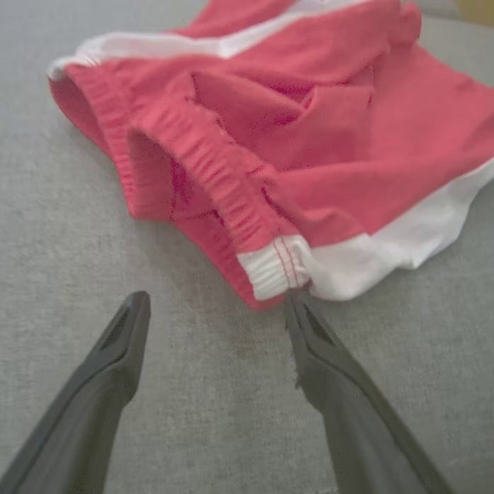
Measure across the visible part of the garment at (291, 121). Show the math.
Real span ≈ 18.5 cm
Endpoints: (166, 33), (456, 237)
Span in pixels = √((456 − 166)² + (237 − 33)²) = 355 px
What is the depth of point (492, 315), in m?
0.16
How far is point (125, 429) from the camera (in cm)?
12.5
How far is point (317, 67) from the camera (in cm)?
18.8
